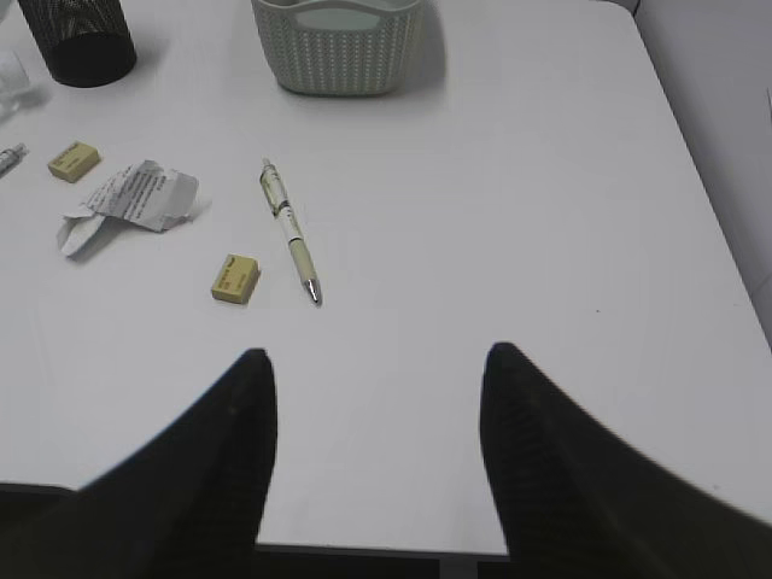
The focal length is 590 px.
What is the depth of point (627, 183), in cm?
49.3
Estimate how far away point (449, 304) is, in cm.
40.9
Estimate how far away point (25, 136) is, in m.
0.494
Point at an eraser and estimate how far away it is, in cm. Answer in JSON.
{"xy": [234, 286], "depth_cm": 39.7}
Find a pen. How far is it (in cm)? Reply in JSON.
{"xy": [272, 183], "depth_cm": 46.2}
